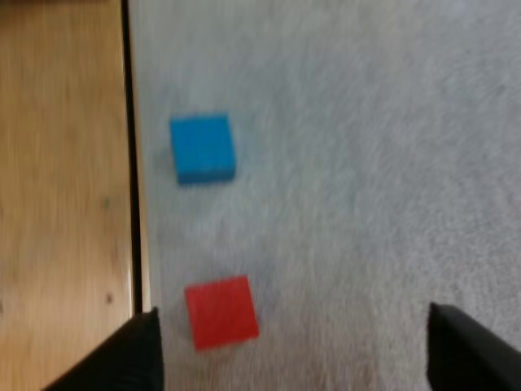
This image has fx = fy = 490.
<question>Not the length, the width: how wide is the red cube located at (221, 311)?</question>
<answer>4.0 cm</answer>
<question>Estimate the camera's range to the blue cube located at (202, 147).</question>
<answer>32.6 cm</answer>
